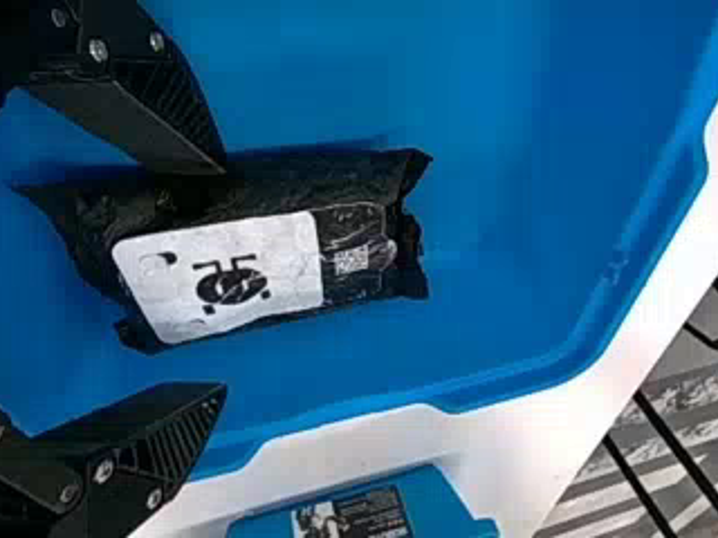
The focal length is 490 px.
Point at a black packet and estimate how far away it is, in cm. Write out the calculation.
Position in the image: (272, 243)
Opposite edges: (224, 175), (238, 331)
Apparent size = √((238 - 224)² + (331 - 175)²) = 157 px
Physical size ≈ 6.3 cm
Distance from the camera = focal length · physical size / apparent size = 490 · 6.3 / 157 = 19.7 cm
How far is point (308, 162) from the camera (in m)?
0.187
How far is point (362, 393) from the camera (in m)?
0.206
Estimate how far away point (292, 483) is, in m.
0.388
